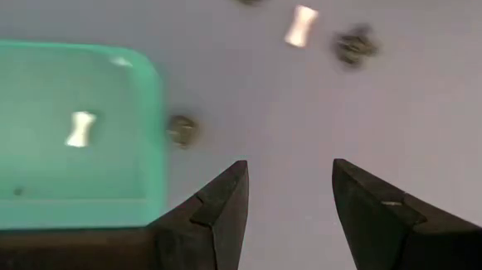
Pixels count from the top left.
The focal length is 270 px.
Input: From the middle of the image, which direction, left or right, should a sideways sweep go so that it meets the white bone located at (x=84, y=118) on its way to the border?
Output: Left
Input: With x growing to the right, is centre_x minus the white bone's x less than zero?
Output: No
